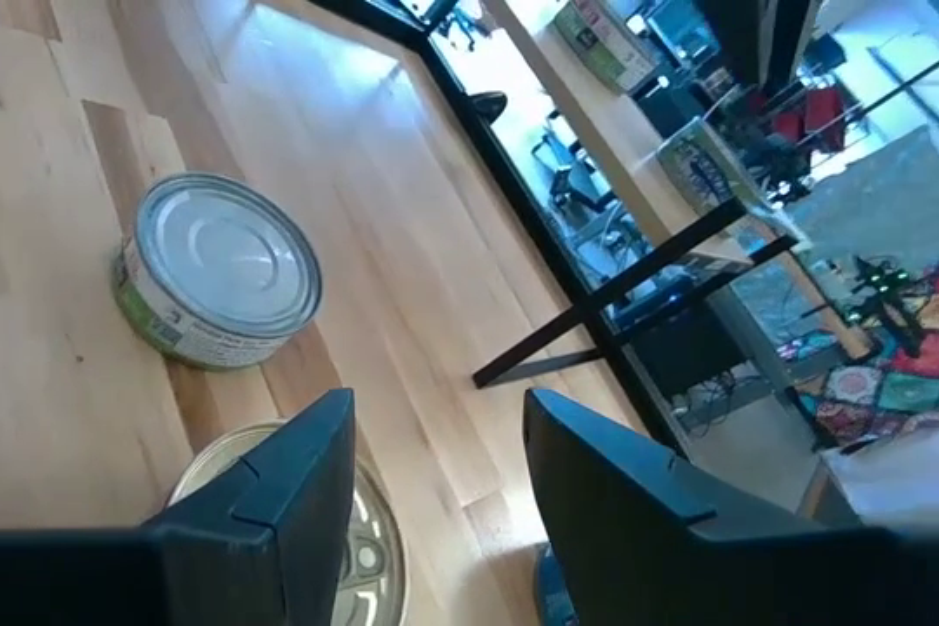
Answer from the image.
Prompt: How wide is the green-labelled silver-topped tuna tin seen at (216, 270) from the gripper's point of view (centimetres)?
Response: 7.7cm

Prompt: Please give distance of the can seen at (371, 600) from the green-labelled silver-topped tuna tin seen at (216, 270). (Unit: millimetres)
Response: 137mm

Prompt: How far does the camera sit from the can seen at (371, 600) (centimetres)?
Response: 18.2cm

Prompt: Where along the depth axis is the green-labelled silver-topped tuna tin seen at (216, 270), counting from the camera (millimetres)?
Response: 230mm

